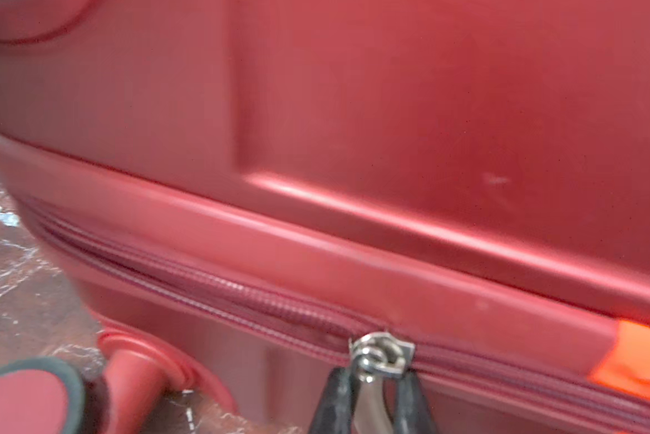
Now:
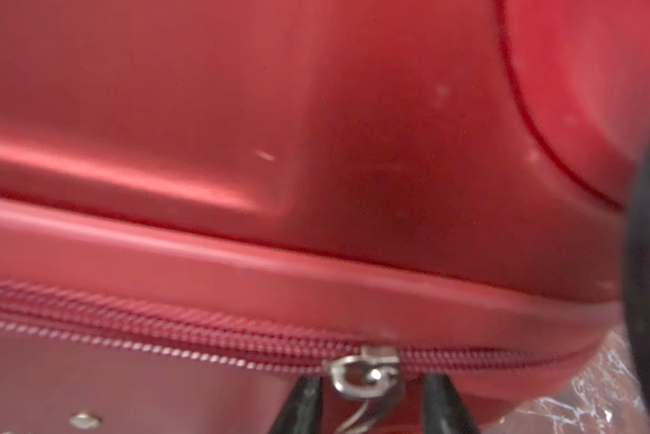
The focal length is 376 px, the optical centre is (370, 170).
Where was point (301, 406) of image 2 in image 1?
on the gripper
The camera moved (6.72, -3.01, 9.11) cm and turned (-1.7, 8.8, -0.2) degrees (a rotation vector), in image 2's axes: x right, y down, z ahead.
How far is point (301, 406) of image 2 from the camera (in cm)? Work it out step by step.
Match in image 1: it moves with the camera, so can't triangulate
Estimated depth ≈ 7.9 cm
